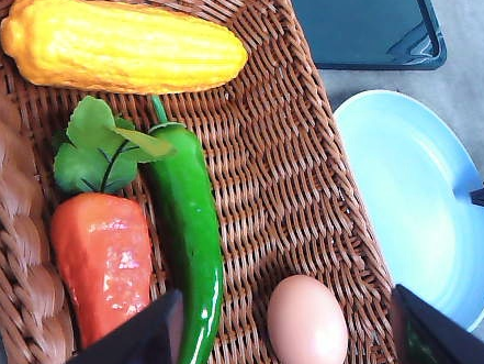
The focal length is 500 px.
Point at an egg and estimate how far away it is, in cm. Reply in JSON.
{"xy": [307, 329], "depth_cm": 27.4}
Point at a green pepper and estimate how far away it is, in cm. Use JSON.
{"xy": [190, 247], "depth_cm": 25.6}
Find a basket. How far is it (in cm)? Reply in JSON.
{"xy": [291, 169], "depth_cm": 31.8}
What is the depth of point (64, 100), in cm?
27.0
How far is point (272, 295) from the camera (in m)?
0.289
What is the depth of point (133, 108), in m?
0.288
